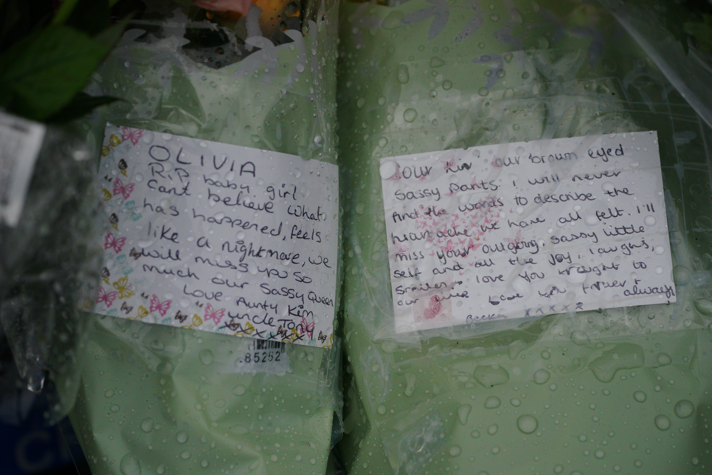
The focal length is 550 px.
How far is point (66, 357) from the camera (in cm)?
19.1
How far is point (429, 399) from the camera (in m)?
0.243
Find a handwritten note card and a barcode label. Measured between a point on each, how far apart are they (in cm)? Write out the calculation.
Handwritten note card: at (525, 230), depth ~ 24.6 cm
Barcode label: at (261, 357), depth ~ 22.7 cm
Offset across the image ~ 12.7 cm
Depth offset = 24.6 - 22.7 = 1.9 cm
Distance = sqrt(offset across the image**2 + depth offset**2) = sqrt(12.7**2 + 1.9**2) = 12.8 cm
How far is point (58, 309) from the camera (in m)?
0.183
